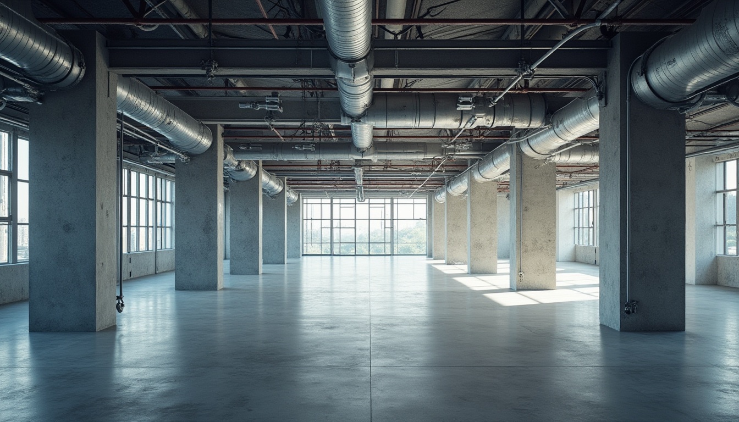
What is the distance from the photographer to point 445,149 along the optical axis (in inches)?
659

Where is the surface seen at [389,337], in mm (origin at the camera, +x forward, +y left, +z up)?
(8258, -298, -1926)

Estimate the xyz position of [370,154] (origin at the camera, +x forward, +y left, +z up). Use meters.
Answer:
(16.16, -0.02, 1.68)

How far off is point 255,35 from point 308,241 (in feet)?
102

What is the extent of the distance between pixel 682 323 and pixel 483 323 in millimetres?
3155

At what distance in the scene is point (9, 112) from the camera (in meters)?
12.1

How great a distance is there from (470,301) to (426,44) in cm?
634

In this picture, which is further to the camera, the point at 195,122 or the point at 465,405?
the point at 195,122

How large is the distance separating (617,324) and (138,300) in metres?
10.3

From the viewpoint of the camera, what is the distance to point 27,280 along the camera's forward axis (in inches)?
530

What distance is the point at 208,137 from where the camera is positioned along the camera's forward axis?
14.2 meters

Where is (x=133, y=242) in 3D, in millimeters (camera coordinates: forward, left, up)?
(20969, 9151, -1225)

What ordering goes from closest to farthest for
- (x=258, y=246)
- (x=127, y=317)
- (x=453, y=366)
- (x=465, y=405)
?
(x=465, y=405)
(x=453, y=366)
(x=127, y=317)
(x=258, y=246)

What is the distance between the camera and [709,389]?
216 inches

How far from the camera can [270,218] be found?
28.0 m

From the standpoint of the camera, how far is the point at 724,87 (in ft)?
28.1

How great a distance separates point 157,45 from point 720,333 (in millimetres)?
10309

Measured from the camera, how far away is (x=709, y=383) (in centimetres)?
573

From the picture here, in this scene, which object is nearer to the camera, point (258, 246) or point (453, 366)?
point (453, 366)

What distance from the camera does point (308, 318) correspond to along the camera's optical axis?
10.0 meters

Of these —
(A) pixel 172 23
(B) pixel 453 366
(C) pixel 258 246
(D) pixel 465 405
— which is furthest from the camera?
(C) pixel 258 246

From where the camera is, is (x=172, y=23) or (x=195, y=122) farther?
(x=195, y=122)

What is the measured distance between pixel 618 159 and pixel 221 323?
7.30 meters
